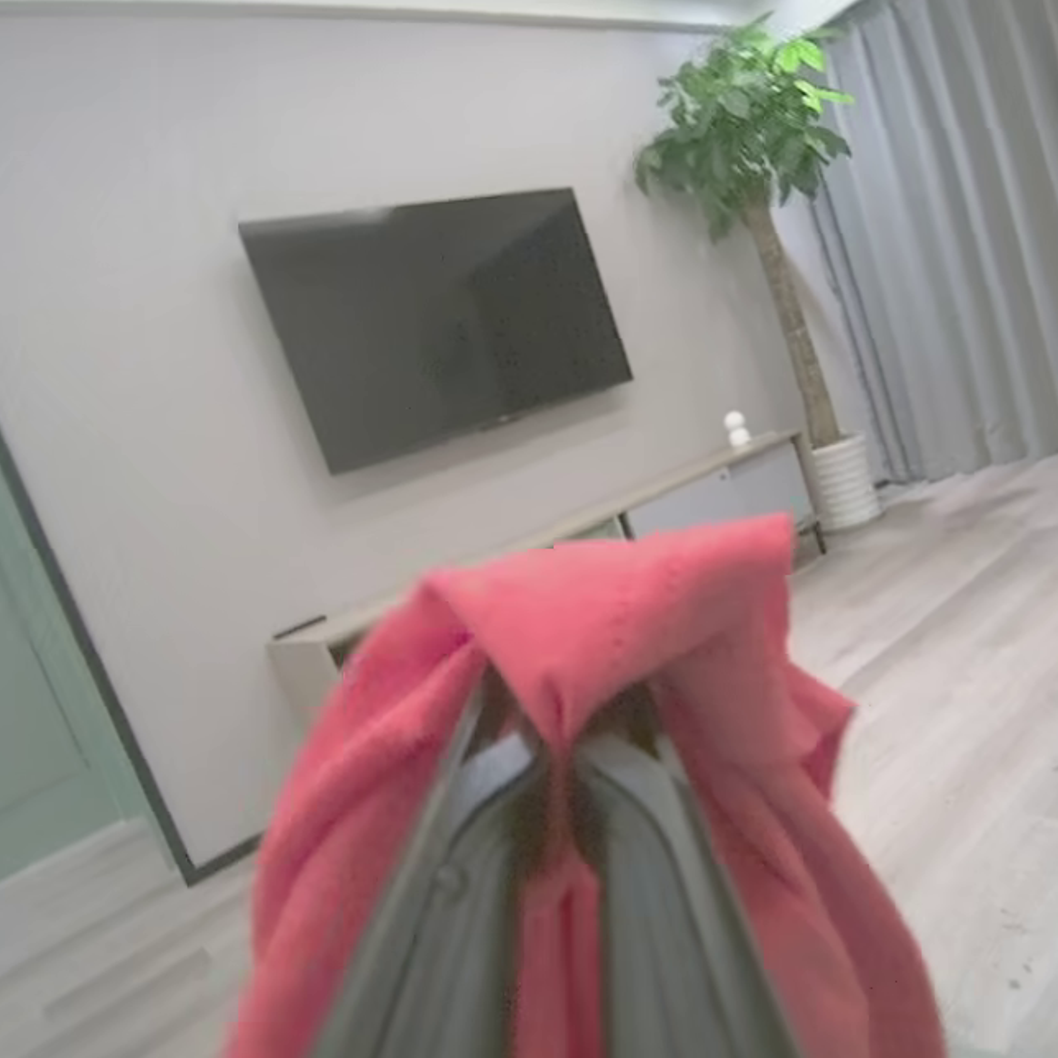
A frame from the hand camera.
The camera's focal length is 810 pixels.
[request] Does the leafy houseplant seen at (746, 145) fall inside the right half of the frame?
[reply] yes
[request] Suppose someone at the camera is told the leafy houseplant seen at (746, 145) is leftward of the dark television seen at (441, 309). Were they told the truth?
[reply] no
